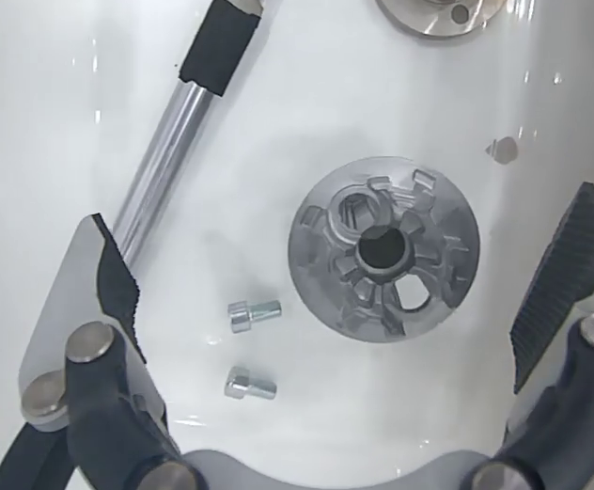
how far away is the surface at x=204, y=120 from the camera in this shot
18.6 centimeters
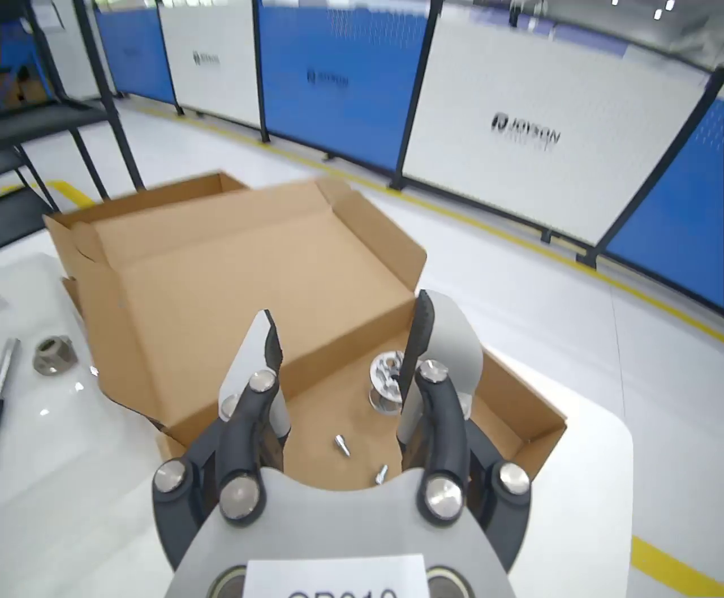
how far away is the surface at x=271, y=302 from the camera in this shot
29.3 centimeters
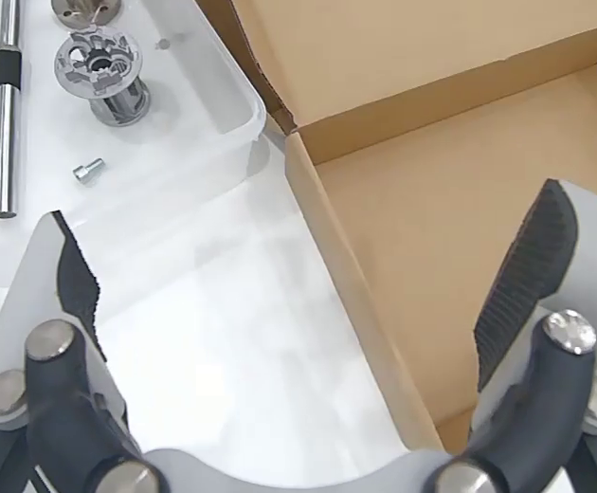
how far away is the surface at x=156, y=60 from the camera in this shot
34.5 centimeters
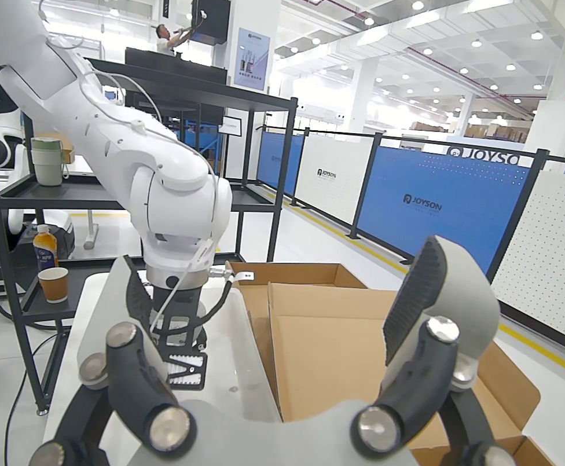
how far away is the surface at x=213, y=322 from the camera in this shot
51.1 centimeters
